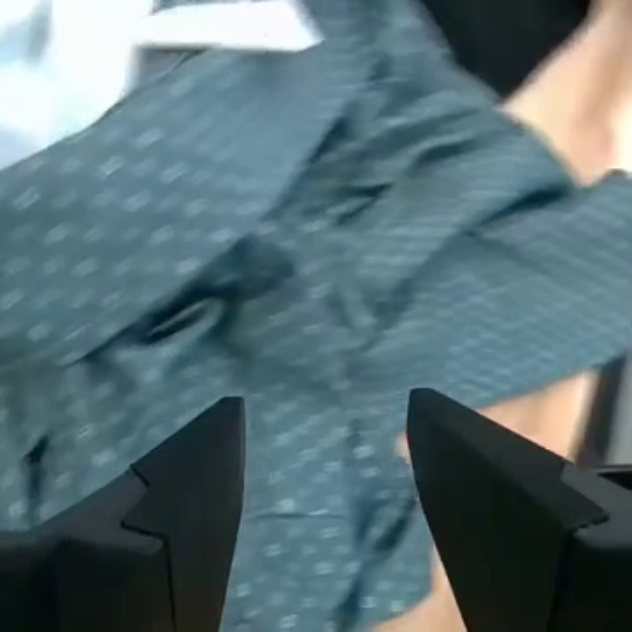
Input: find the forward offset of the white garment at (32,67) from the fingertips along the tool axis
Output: The white garment at (32,67) is 0.09 meters ahead.
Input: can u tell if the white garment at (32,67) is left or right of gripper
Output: Left, judging by the image.
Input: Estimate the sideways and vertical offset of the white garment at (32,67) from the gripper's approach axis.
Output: The gripper should go 0.08 meters to the left and 0.07 meters up.
